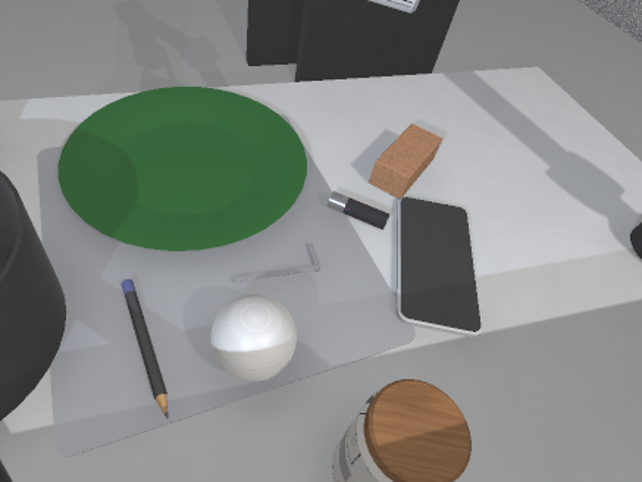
[request] Camera-to-jar seen at <401, 450> range? Answer in a sentence.
[reply] I'd say 24.7 centimeters.
[request] What's the camera's distance to point <30, 163>? Tell me briefly.
[reply] About 46.7 centimeters.
[request] At what distance from the camera does the phone seen at <437, 268> appear? Tell me briefly.
[reply] 45.7 centimeters or so.
[request] Depth estimate for point <444, 124>, please. Answer in a sentence.
[reply] Point <444, 124> sits about 63.1 centimeters away.
[request] Distance of the box seen at <404, 160> from the lens? Answer in a sentence.
[reply] It's 51.3 centimeters away.
[request] Is point <219, 149> in excess of 120 centimeters from the lens?
[reply] no
[request] Find the real distance, not the image one, between the jar seen at <401, 450> and the phone seen at <437, 268>. Tell me briefly.
[reply] Somewhere around 23.7 centimeters.
[request] What's the extra depth of point <298, 188> beyond point <279, 401>? Tell me briefly.
[reply] 12.7 centimeters farther.
